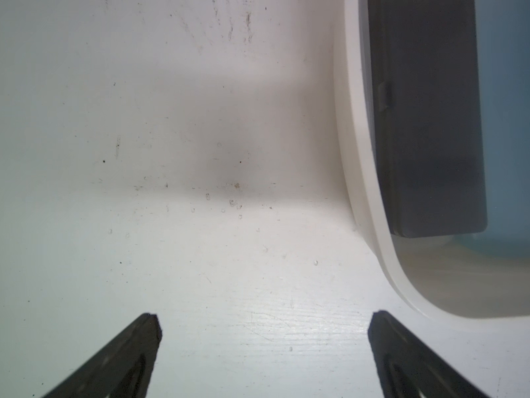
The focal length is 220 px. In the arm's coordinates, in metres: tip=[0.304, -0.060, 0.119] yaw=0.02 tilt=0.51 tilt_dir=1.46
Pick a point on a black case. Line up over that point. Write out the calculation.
Black case: pixel (427, 138)
Going straight down, the gripper lands at: (258, 260)
Gap right in the picture ≈ 0.123 m
Gap up in the picture ≈ 0.092 m
Picture right, in the arm's axes = (cos(yaw), sin(yaw)) = (cos(0.02), sin(0.02)) = (1.000, 0.020)
Picture up, in the arm's axes = (-sin(yaw), cos(yaw)) = (-0.020, 1.000)
Move = gap right × picture right + gap up × picture up = 0.123 × (1.000, 0.020) + 0.092 × (-0.020, 1.000) = (0.121, 0.094) m
New position = tip + move = (0.304, -0.060) + (0.121, 0.094) = (0.425, 0.034) m
Distance to move = √(0.121² + 0.094²) = 0.153 m
Already lined up (within 0.02 m)? 0.153 ≥ 0.02, so no
